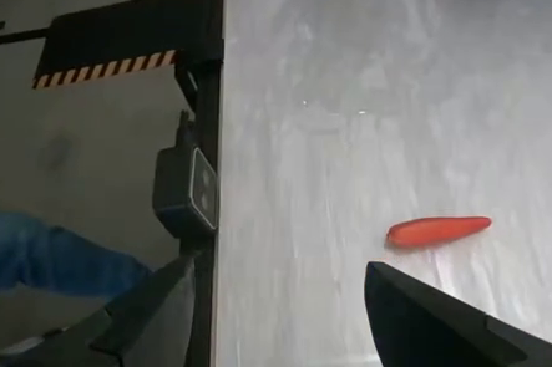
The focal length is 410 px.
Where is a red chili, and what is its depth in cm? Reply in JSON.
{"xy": [440, 232], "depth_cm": 23.3}
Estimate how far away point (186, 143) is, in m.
0.255
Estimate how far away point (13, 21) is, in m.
1.993
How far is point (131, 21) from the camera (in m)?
1.779
